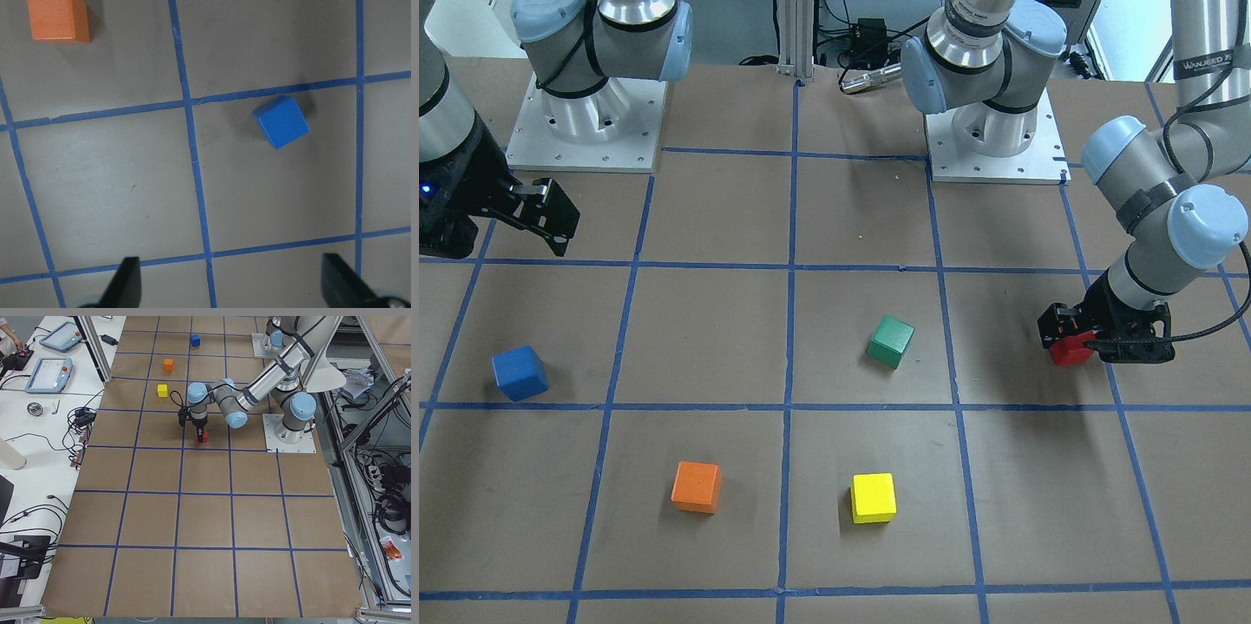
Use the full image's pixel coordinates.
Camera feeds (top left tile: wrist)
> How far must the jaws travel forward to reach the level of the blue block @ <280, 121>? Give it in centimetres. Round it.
21
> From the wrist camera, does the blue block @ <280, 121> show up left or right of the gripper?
right
